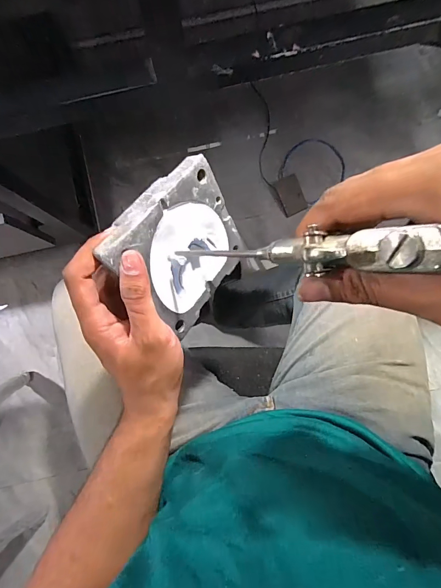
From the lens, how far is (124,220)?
26.3cm

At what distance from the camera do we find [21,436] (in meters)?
0.95

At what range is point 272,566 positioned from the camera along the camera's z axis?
197 millimetres

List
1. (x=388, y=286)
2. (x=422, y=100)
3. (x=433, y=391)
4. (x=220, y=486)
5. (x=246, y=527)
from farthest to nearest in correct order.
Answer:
1. (x=422, y=100)
2. (x=433, y=391)
3. (x=220, y=486)
4. (x=246, y=527)
5. (x=388, y=286)

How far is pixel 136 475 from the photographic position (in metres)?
0.28

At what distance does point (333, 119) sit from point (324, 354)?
0.86 meters

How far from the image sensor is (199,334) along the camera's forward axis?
1.00m

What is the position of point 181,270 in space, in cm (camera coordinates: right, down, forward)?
(-3.5, -2.1, 30.5)

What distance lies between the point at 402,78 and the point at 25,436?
4.976ft

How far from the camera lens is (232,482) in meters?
0.29

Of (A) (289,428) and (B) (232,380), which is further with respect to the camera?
(B) (232,380)

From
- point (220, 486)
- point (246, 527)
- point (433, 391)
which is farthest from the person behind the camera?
point (433, 391)

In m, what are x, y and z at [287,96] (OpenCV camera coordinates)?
(0.194, -0.572, 0.987)

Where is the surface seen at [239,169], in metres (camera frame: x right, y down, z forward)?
(0.058, -0.379, 1.042)

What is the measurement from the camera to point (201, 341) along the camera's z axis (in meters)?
1.00

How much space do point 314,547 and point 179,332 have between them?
183 mm

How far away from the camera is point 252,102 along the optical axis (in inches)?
38.73

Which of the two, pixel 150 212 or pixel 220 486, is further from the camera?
pixel 220 486

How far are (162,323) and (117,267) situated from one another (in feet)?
0.17

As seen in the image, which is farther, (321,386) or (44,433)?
(44,433)

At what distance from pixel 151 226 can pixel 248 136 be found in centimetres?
87.0

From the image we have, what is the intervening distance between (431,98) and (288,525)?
129.4 cm

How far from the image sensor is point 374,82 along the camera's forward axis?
40.32 inches
